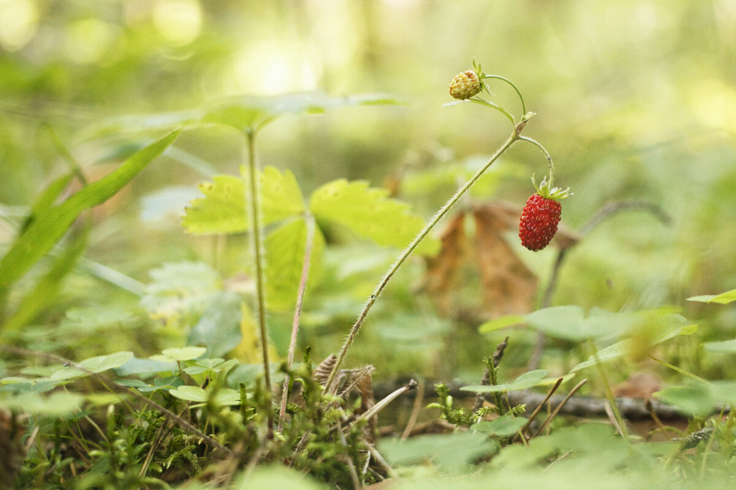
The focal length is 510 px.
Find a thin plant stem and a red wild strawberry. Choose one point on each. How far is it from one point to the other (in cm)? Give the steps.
Thin plant stem: at (258, 262), depth ≈ 10.6 cm
Red wild strawberry: at (541, 216), depth ≈ 11.4 cm
Gap across the image ≈ 6.3 cm
Depth gap = 11.4 − 10.6 = 0.8 cm
Total distance = √(gap across the image² + depth gap²) = √(6.3² + 0.8²) = 6.4 cm
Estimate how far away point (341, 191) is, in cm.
14.8
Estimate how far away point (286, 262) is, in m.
0.154
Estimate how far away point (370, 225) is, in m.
0.155
